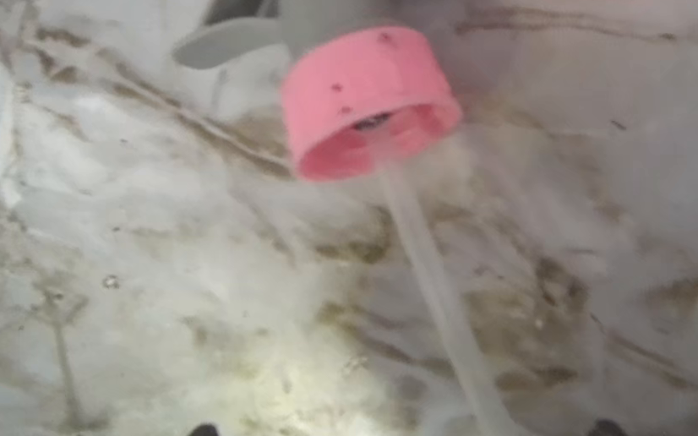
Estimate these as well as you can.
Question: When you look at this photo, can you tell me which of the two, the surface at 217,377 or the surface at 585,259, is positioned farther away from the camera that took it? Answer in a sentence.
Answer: Of the surface at 217,377 and the surface at 585,259, the one with the larger depth is the surface at 217,377.

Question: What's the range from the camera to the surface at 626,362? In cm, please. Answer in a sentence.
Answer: From the viewpoint of this photo, the surface at 626,362 is 10.7 centimeters away.

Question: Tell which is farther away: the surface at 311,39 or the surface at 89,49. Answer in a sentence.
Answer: Of the surface at 311,39 and the surface at 89,49, the one sitting further away is the surface at 89,49.

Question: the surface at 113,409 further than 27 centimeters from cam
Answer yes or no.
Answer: no

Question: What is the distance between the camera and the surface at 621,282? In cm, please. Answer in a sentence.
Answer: In camera coordinates, the surface at 621,282 has a depth of 10.6 centimeters.

